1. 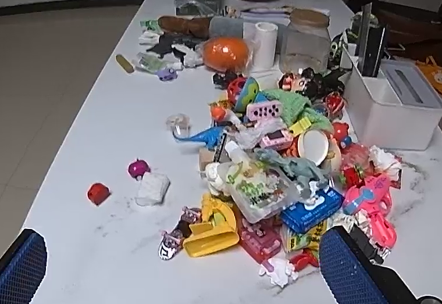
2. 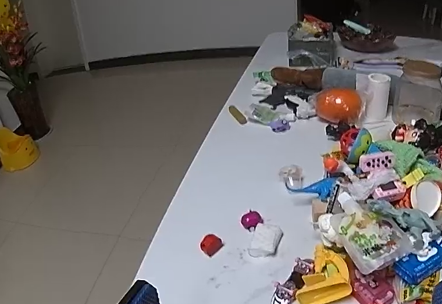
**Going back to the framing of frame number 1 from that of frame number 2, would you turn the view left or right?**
right

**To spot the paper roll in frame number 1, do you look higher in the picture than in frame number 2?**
yes

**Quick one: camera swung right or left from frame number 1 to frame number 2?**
left

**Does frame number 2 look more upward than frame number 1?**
yes

